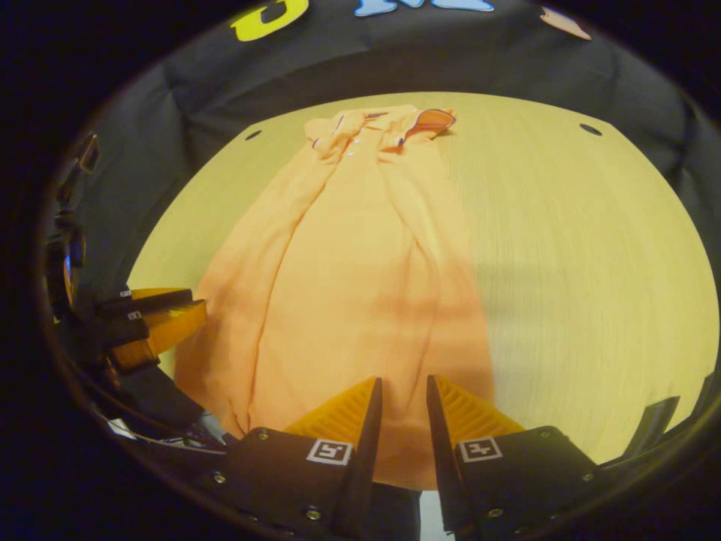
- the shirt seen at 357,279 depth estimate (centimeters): 19.5
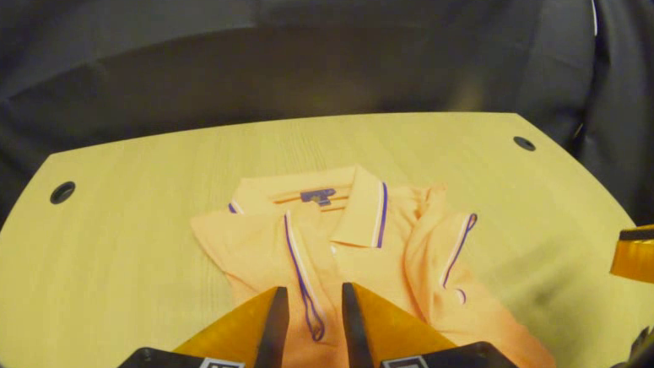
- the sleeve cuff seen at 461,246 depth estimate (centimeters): 21.2
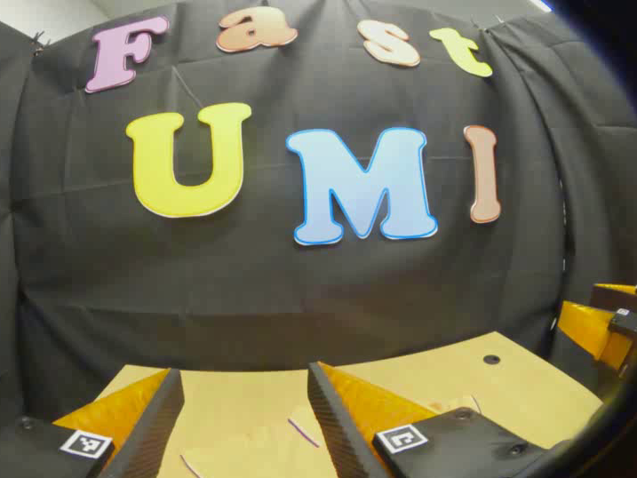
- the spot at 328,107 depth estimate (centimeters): 65.2
